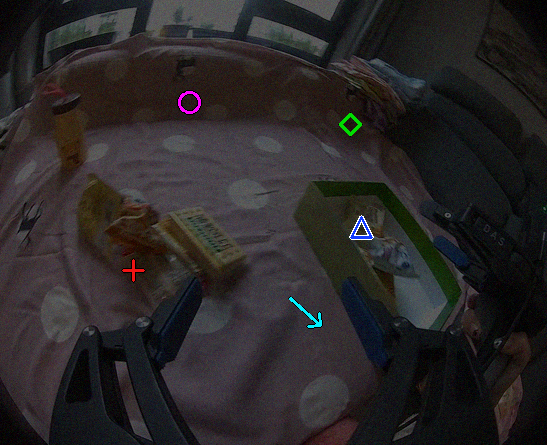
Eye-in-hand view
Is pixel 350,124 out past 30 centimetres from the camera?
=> yes
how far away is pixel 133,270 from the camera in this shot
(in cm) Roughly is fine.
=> about 19 centimetres
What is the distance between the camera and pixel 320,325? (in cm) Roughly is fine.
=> about 23 centimetres
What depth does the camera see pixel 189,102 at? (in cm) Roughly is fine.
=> about 45 centimetres
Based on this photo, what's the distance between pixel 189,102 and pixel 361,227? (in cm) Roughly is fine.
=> about 51 centimetres
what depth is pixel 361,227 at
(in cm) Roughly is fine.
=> about 33 centimetres
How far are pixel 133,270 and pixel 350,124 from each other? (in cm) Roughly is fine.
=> about 77 centimetres
